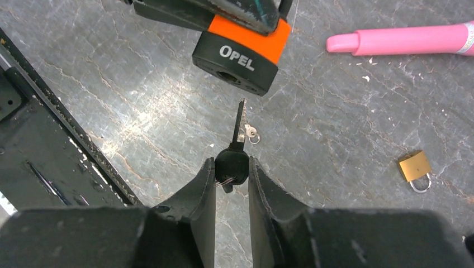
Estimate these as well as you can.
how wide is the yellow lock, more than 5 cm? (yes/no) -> no
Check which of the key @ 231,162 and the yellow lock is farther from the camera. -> the yellow lock
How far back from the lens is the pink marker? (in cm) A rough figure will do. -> 30 cm
